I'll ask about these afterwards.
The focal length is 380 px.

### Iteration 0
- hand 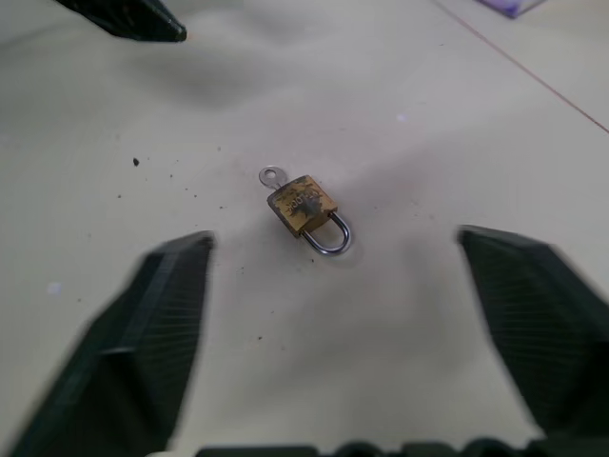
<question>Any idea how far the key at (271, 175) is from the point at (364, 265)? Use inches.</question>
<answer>2.5 inches</answer>
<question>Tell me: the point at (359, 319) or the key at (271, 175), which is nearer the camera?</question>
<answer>the point at (359, 319)</answer>
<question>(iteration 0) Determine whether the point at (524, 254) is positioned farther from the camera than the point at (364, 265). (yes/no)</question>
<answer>no</answer>
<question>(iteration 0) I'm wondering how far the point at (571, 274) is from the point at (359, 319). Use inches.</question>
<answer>3.4 inches</answer>

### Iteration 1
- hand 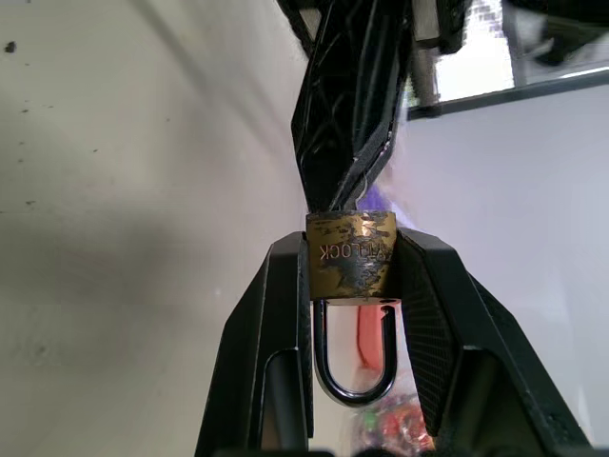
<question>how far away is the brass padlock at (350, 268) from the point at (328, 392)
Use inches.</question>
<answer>1.4 inches</answer>
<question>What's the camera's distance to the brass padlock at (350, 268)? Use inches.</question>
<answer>3.5 inches</answer>
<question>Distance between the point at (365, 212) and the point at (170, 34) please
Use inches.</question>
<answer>7.0 inches</answer>
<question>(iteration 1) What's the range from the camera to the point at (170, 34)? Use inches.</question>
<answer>8.2 inches</answer>

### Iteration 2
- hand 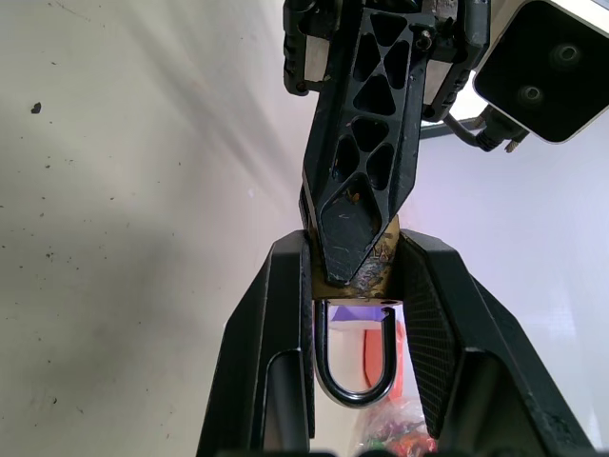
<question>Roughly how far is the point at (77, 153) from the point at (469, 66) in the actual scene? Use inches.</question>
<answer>5.6 inches</answer>

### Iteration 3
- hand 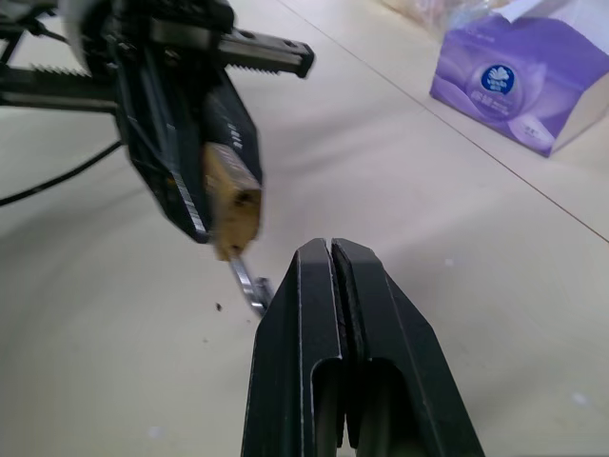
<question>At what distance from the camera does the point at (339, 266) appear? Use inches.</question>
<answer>3.1 inches</answer>
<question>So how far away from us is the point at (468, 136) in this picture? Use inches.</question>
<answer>11.9 inches</answer>
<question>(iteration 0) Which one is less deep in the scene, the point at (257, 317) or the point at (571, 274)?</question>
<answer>the point at (571, 274)</answer>

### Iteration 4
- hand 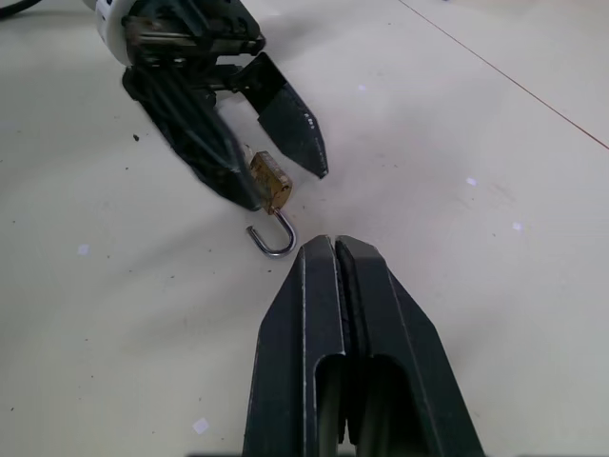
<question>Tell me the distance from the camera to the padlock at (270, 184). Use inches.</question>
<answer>7.2 inches</answer>
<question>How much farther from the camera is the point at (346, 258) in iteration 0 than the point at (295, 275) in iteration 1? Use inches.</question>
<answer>3.3 inches</answer>
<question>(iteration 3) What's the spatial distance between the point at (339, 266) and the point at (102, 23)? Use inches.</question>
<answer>4.9 inches</answer>
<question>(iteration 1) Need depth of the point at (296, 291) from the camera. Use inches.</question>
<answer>2.8 inches</answer>
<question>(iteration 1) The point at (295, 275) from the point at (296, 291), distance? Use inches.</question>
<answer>0.2 inches</answer>
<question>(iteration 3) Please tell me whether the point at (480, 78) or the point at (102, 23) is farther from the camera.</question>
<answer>the point at (480, 78)</answer>
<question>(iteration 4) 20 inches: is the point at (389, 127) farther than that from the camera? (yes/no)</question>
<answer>no</answer>
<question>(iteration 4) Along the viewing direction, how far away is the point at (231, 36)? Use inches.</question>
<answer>6.3 inches</answer>
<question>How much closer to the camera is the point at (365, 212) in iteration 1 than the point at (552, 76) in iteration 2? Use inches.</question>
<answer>1.5 inches</answer>
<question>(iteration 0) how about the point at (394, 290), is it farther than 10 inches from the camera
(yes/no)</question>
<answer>no</answer>
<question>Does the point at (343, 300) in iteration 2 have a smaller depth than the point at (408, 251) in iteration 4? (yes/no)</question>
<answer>yes</answer>
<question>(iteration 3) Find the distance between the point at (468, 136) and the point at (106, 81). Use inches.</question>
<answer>10.5 inches</answer>
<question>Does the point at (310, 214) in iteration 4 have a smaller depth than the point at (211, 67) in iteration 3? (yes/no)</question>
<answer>no</answer>
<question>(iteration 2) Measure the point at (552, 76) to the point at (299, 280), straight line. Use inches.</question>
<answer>4.9 inches</answer>
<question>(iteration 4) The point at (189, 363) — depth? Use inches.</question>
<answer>5.9 inches</answer>
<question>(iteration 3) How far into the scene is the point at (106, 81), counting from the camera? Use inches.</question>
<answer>5.4 inches</answer>
